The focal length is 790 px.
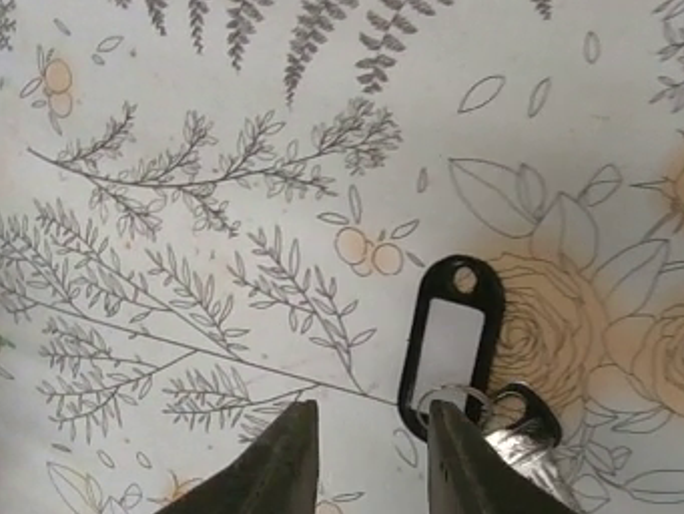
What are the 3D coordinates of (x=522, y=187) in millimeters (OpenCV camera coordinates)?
(42, -16, 182)

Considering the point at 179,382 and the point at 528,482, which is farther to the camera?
the point at 179,382

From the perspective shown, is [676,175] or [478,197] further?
[478,197]

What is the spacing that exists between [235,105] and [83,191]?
0.060 m

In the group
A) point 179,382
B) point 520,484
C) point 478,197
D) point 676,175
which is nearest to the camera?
point 520,484

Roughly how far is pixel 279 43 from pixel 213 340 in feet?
0.273

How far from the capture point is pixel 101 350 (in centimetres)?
24.6

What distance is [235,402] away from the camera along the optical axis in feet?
0.741

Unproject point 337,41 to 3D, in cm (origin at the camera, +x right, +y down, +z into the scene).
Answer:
(-0.1, -5.2, 19.8)

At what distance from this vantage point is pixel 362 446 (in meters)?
0.209

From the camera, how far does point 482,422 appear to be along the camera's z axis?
193 millimetres

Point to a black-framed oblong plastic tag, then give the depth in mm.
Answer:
(454, 346), 194 mm

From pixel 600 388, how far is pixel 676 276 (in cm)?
3.1

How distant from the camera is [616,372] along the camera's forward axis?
0.177m

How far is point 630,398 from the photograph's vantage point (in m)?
0.176

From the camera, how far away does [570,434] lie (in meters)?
0.184

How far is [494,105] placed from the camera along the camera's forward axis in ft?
0.598

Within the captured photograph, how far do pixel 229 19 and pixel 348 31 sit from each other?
34mm
